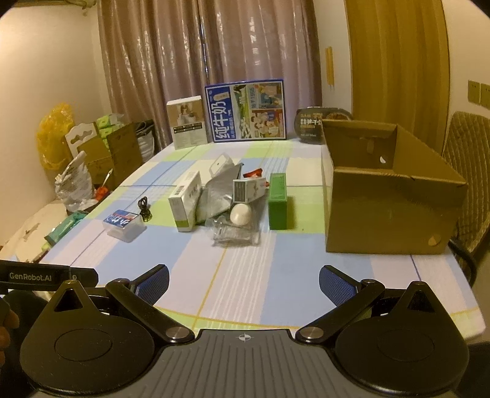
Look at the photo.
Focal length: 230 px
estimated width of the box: 1.2 inches
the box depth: 14.1 inches
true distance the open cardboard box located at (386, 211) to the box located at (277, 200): 6.6 inches
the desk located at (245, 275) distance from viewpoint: 12.0 inches
